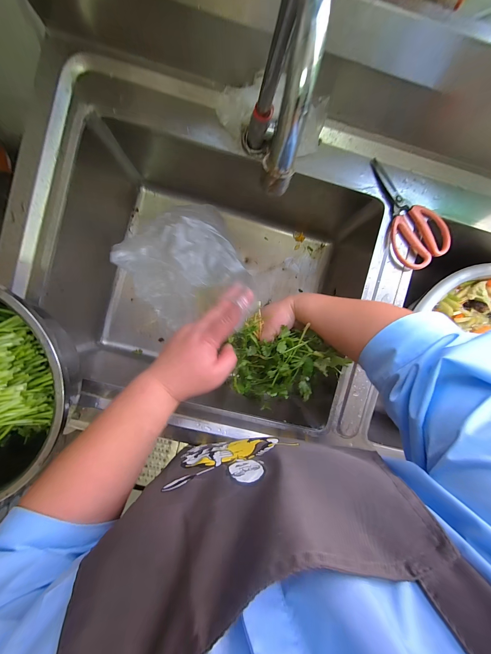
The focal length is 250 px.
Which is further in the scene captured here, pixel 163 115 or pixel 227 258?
pixel 163 115

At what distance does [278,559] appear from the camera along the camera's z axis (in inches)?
5.18

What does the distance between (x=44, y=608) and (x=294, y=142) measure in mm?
335

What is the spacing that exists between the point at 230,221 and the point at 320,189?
0.726 feet

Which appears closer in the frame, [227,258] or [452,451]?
[452,451]

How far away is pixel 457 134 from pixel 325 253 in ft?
0.969

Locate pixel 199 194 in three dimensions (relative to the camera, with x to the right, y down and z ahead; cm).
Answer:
(-11.2, -32.4, 60.0)

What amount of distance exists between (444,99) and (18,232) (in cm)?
71.9

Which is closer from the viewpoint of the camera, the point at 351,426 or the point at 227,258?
the point at 227,258

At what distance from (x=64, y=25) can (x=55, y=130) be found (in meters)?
0.143

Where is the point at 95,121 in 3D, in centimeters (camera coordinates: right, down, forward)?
(-23.5, -32.2, 38.6)

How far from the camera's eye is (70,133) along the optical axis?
368mm

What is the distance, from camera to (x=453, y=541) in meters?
0.143

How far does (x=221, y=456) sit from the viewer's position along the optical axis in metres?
0.272

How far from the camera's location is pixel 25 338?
30.0cm

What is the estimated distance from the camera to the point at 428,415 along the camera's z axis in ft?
0.722

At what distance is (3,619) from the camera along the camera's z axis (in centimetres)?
15.5

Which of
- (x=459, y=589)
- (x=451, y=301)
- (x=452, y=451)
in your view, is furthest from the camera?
(x=451, y=301)

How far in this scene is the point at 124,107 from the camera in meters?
0.373

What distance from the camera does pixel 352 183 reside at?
16.15 inches

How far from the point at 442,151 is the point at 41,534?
0.792 m

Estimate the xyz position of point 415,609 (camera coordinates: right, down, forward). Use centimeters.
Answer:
(8.7, 14.5, 12.7)

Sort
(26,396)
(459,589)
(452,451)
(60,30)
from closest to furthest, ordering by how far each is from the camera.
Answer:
(459,589) < (452,451) < (26,396) < (60,30)
